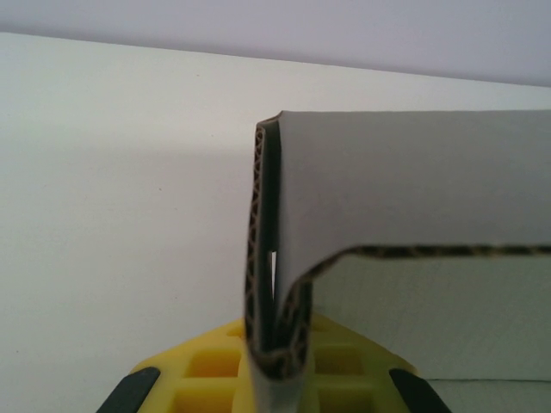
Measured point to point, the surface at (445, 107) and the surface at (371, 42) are 13.6 centimetres apart.
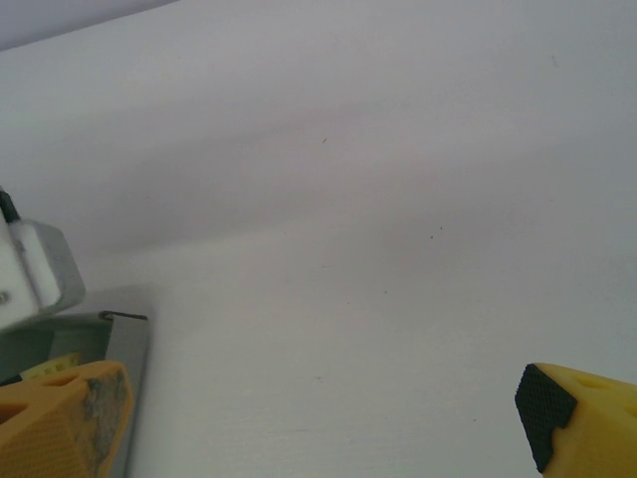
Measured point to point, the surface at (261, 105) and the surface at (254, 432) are 28.7 centimetres apart.
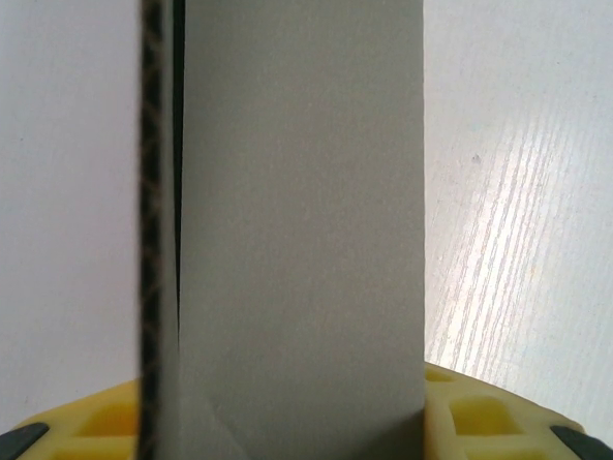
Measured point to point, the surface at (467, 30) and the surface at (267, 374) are 17.1 centimetres apart.
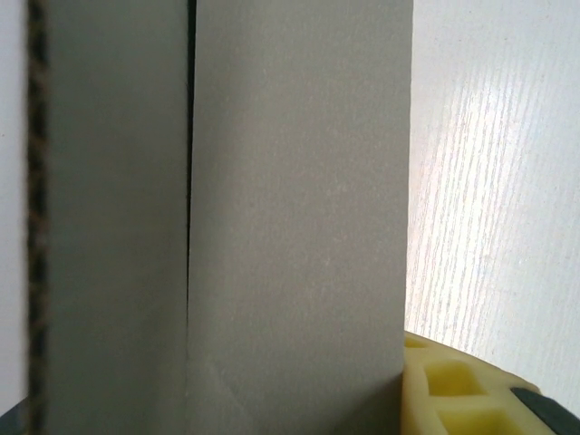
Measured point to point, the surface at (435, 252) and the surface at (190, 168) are 13.6 centimetres apart.
